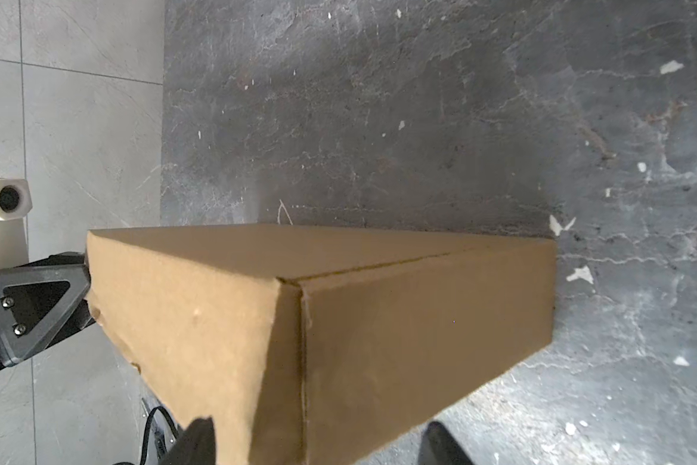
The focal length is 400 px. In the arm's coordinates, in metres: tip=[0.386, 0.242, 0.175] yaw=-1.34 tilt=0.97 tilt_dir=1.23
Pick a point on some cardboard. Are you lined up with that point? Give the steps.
Cardboard: pixel (319, 336)
Going straight down, the gripper lands at: (568, 317)
Offset right in the picture ~ -0.007 m
Offset up in the picture ~ 0.019 m, after correcting for the viewing angle (in raw pixels, the point is below the landing spot)
Picture right, in the arm's axes = (cos(yaw), sin(yaw)) = (cos(-1.34), sin(-1.34)) = (0.229, -0.973)
Picture up, in the arm's axes = (-sin(yaw), cos(yaw)) = (0.973, 0.229)
Move = offset right * picture right + offset up * picture up = -0.007 * (0.229, -0.973) + 0.019 * (0.973, 0.229) = (0.017, 0.011) m
Goal = tip + move = (0.386, 0.242) + (0.017, 0.011) = (0.403, 0.253) m
Distance to move = sqrt(0.017**2 + 0.011**2) = 0.02025 m
Lined up (within 0.02 m)? 0.02025 >= 0.02, so no
